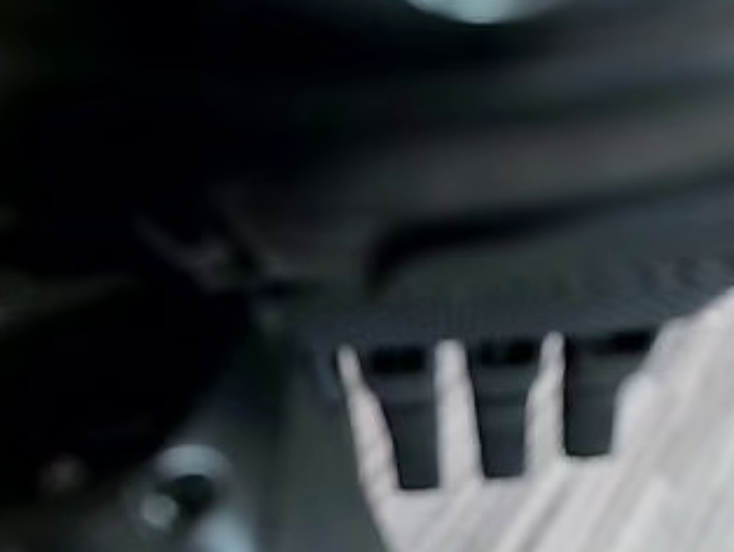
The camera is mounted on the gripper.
Find the distance between the surface at (414, 398) and the camera. Roughly is fine.
10cm
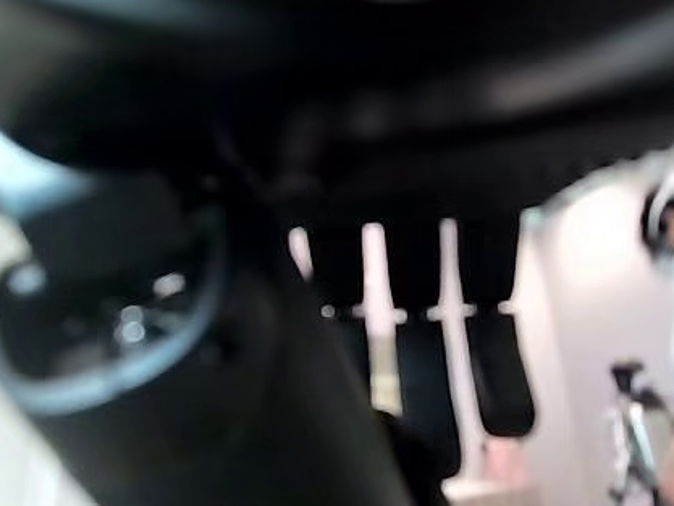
Find the distance between the surface at (603, 131) and the camera. Roughly is fine.
6cm
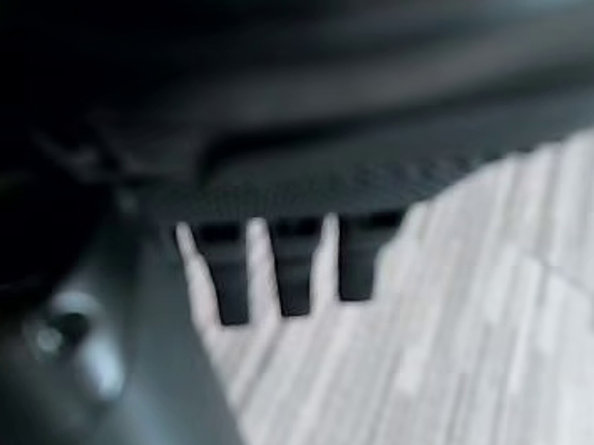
Find the distance between the surface at (404, 171) and the camera. Roughly is fine.
7cm
